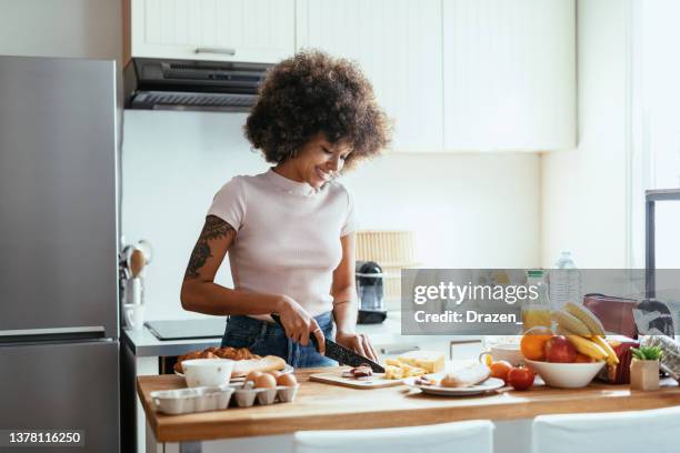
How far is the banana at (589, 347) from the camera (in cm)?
166.0
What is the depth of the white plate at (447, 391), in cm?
155.9
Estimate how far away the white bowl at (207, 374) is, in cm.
153.2
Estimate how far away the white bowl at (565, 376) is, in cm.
163.9
